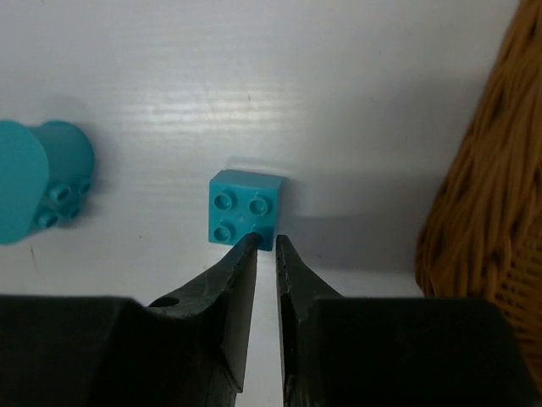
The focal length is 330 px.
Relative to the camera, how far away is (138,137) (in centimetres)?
16.7

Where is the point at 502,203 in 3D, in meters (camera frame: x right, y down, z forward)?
(0.069, 0.000, 0.101)

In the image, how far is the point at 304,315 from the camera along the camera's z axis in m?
0.043

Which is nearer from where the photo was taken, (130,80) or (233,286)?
(233,286)

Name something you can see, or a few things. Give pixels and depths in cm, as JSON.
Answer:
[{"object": "wicker tray", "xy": [483, 195], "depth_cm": 10.6}, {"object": "rounded teal lego", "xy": [42, 187], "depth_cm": 14.6}, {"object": "small square teal lego", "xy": [244, 213], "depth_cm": 15.4}]

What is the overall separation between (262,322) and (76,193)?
0.392ft

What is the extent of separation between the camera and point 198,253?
0.179 metres

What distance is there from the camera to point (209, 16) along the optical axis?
150mm

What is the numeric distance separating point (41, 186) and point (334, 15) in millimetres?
150

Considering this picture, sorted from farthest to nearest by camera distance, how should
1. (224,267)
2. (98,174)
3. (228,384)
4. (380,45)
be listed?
1. (98,174)
2. (380,45)
3. (224,267)
4. (228,384)

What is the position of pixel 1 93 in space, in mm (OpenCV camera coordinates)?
(-143, -56, 170)

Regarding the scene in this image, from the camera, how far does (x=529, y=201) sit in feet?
0.316

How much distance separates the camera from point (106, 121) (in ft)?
0.549

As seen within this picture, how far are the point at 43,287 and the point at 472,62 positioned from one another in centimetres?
25.6

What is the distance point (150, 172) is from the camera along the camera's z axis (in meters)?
0.171

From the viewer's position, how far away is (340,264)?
0.563ft

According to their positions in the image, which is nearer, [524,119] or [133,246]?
[524,119]

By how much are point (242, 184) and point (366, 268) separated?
77 mm
